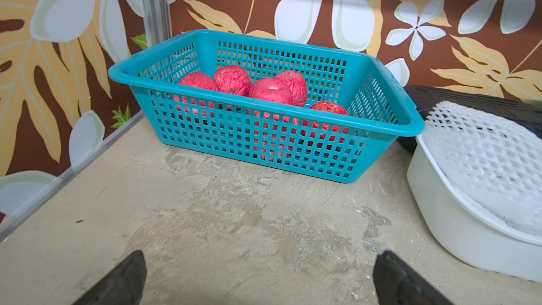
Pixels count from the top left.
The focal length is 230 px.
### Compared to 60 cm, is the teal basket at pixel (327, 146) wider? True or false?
False.

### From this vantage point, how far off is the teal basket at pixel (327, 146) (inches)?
About 10.8 in.

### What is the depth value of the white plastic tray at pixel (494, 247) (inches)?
It's 7.9 in away.

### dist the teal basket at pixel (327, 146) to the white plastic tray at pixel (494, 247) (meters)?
It's about 0.163 m.

